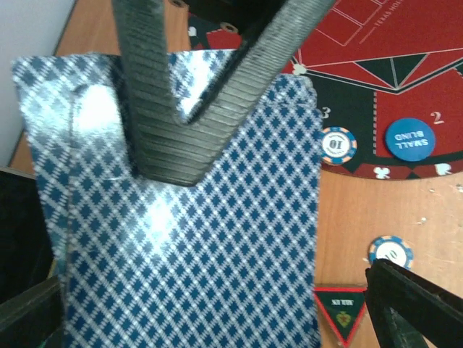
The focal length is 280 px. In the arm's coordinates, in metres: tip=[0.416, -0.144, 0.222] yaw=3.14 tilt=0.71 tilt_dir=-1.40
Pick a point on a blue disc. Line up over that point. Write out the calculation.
Blue disc: pixel (410, 139)
Going straight down, the gripper lands at: (233, 278)
Gap right in the picture ≈ 0.160 m
Gap up in the picture ≈ 0.122 m
Picture right, in the arm's axes = (cos(yaw), sin(yaw)) = (cos(3.14), sin(3.14)) = (-1.000, 0.002)
Picture up, in the arm's axes = (-sin(yaw), cos(yaw)) = (-0.002, -1.000)
Move = gap right × picture right + gap up × picture up = 0.160 × (-1.000, 0.002) + 0.122 × (-0.002, -1.000) = (-0.160, -0.122) m
New position = tip + move = (0.416, -0.144) + (-0.160, -0.122) = (0.256, -0.266) m
Length of the move = √((-0.160)² + (-0.122)²) = 0.201 m
Already lined up (within 0.02 m)? 0.201 ≥ 0.02, so no
